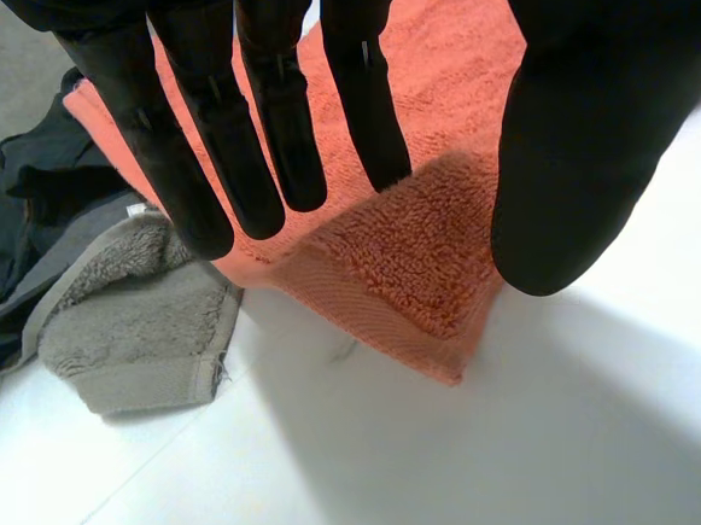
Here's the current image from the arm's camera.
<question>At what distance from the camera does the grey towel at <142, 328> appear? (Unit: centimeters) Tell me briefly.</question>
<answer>Relative to the camera, the grey towel at <142, 328> sits at a depth of 22.6cm.</answer>
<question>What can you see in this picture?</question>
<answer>My black fingers are over an orange towel on a white surface, with a grey towel and some dark fabric off to the left.</answer>
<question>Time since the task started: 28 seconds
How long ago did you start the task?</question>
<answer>28 seconds ago</answer>
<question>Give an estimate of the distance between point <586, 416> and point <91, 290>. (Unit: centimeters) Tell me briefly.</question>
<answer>distance from point <586, 416> to point <91, 290> is roughly 23.8cm</answer>
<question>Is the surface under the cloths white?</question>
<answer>Yes, it's white.</answer>
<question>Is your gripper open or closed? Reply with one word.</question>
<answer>Open</answer>
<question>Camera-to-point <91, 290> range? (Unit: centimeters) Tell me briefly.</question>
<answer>Point <91, 290> lies at roughly 25.0cm from the camera.</answer>
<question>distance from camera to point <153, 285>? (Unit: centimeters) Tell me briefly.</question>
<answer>Point <153, 285> appears at a camera distance of 24.9cm.</answer>
